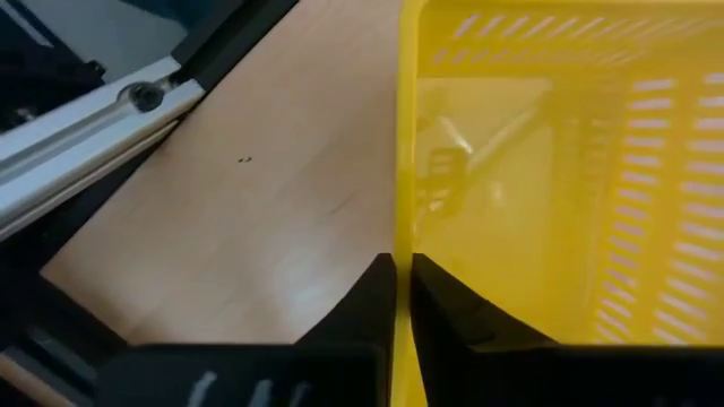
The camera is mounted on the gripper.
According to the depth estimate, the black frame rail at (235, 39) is 139mm from the camera.
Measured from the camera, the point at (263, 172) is 153mm away.
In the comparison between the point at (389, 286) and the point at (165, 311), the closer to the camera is the point at (389, 286).
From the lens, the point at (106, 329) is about 163mm away.
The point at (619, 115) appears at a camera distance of 153mm.
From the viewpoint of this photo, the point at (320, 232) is 159mm away.
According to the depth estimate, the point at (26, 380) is 154mm from the camera.
